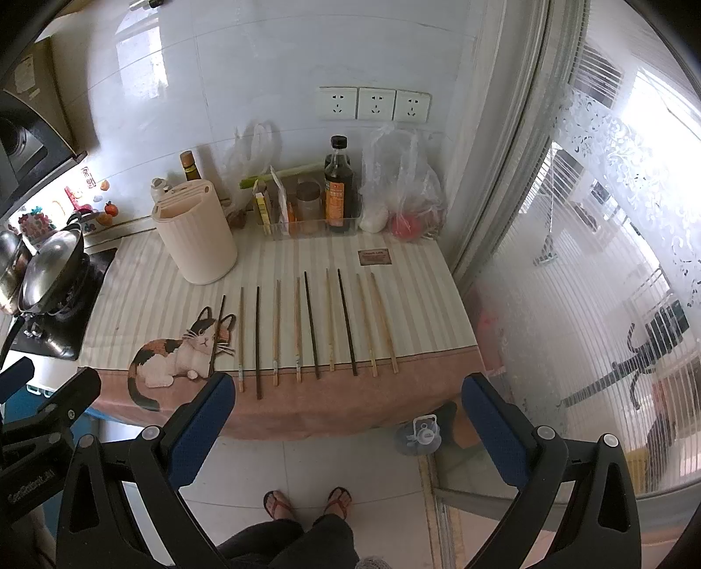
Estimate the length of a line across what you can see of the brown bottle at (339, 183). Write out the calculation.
Physical span ~ 5.9 cm
Endpoints: (325, 184), (352, 183)
Apparent span = sqrt((352 - 325)**2 + (184 - 183)**2) = 27 px
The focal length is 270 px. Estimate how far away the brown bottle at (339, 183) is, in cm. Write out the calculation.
Distance = focal length * physical span / apparent span = 270 * 5.9 / 27 = 59.0 cm
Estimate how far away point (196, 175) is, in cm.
54.9
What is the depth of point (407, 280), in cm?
60.2
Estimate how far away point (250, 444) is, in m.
1.03
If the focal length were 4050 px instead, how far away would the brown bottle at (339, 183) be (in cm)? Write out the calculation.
Distance = focal length * physical span / apparent span = 4050 * 5.9 / 27 = 885.0 cm
